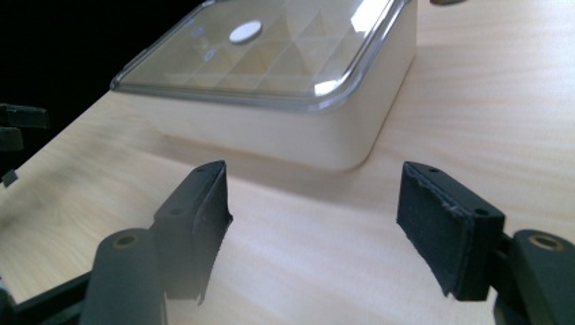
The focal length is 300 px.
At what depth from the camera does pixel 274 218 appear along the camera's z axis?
23.5 centimetres

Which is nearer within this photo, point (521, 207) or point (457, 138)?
point (521, 207)

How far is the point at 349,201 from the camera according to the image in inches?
8.75

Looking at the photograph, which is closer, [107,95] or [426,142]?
[426,142]

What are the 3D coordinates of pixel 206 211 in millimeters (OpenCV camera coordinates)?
(-21, 13, 78)

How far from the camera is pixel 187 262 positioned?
0.231ft

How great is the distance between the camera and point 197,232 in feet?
0.234

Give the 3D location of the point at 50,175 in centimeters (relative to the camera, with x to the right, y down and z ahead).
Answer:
(-34.5, 1.9, 42.7)

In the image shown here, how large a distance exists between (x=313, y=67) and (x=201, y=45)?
174mm

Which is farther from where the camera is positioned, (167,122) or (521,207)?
(167,122)

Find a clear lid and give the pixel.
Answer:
(271,61)

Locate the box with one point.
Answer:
(285,129)

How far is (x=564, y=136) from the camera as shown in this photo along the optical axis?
196 millimetres

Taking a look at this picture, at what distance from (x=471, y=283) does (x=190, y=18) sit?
17.17 inches

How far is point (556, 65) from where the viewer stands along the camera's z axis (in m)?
0.235

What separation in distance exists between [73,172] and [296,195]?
1.131 feet

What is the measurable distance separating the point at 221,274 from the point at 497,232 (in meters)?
0.193

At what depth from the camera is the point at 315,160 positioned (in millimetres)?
242

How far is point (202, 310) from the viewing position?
206 millimetres
